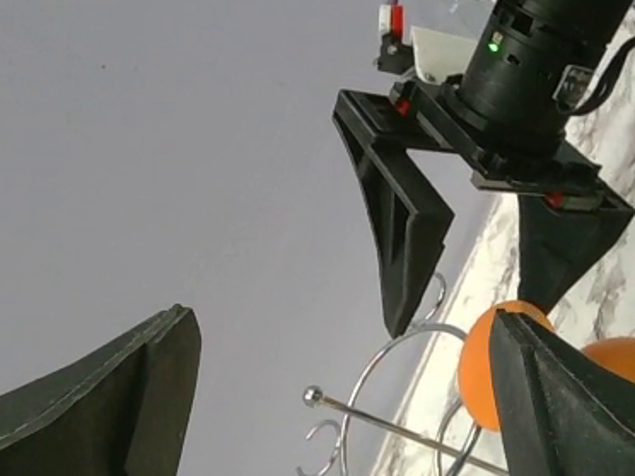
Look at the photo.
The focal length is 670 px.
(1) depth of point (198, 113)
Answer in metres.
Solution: 0.729 metres
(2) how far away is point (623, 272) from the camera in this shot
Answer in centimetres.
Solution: 64.8 centimetres
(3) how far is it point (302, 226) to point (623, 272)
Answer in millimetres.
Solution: 356 millimetres
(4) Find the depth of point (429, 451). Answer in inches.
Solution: 30.1 inches
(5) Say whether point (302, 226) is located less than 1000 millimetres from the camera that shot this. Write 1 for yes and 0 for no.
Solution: 1
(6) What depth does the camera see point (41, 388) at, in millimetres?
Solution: 101 millimetres
